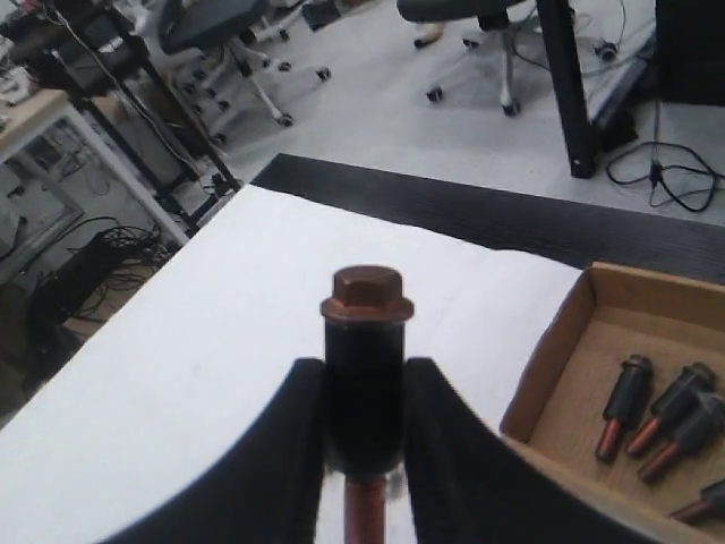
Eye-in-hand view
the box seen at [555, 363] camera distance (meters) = 0.4
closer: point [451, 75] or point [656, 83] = point [656, 83]
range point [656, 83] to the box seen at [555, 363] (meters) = 1.5
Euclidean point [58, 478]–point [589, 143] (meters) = 1.4
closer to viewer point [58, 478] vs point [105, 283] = point [58, 478]
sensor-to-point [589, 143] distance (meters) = 1.4
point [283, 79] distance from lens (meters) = 2.7
